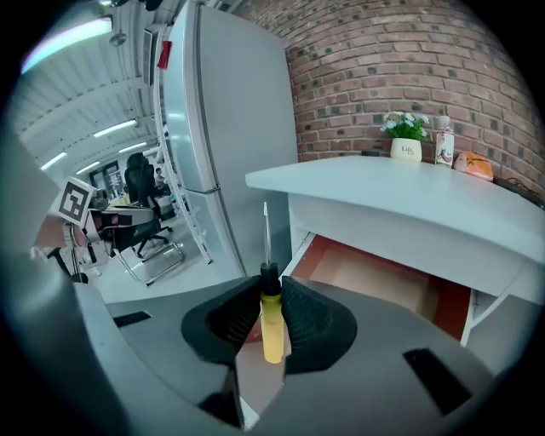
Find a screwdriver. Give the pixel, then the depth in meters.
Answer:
(271,328), 0.100 meters

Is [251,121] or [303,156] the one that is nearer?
[251,121]

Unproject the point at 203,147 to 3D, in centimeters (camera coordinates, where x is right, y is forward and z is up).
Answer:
(-20.4, 32.8, 20.0)

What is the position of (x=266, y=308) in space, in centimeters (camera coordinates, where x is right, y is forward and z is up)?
(-0.5, 9.9, -8.2)

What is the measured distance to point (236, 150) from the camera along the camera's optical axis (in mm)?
412

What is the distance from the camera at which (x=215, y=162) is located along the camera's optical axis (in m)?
0.369

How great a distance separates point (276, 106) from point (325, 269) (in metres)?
0.664

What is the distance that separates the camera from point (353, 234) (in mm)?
128

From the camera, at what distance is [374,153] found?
40.1 cm

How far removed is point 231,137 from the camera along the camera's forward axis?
38.5cm

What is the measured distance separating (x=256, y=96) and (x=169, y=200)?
2.748 meters

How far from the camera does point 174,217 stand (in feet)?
7.271

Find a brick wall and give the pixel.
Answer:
(400, 68)

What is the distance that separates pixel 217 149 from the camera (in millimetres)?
364

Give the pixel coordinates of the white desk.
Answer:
[409,200]

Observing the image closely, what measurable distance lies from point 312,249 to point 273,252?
0.514 metres

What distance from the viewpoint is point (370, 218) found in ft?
0.353

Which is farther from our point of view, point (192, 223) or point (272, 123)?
point (192, 223)

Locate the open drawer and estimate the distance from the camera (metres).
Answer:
(383,277), 0.195 metres

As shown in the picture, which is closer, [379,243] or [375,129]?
[379,243]

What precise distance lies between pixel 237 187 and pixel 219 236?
188 mm
